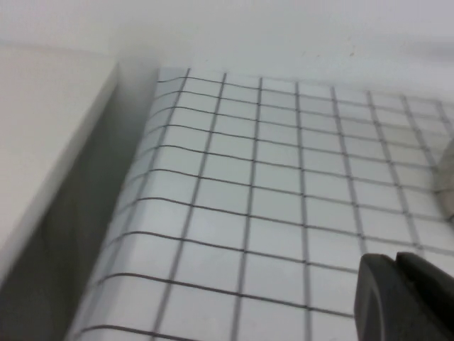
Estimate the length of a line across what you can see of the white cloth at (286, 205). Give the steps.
Physical span ≈ 30.7 cm
Endpoints: (116, 205), (435, 205)
Span in the image = 435 − 116 = 319 px
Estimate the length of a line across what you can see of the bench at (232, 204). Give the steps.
Physical span ≈ 30.8 cm
Endpoints: (116, 204), (436, 204)
Span in the image = 436 − 116 = 320 px
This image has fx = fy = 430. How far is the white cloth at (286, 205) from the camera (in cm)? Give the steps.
Distance = focal length × physical span ÷ span in the image = 430 × 30.7 ÷ 319 = 41.4 cm
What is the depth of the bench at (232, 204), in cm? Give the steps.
Distance = focal length × physical span ÷ span in the image = 430 × 30.8 ÷ 320 = 41.4 cm
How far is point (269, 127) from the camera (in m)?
0.498
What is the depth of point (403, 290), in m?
0.088
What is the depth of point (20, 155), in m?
0.390
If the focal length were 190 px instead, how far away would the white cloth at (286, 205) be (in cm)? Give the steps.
Distance = focal length × physical span ÷ span in the image = 190 × 30.7 ÷ 319 = 18.3 cm
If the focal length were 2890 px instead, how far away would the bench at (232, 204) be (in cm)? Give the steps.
Distance = focal length × physical span ÷ span in the image = 2890 × 30.8 ÷ 320 = 278.2 cm
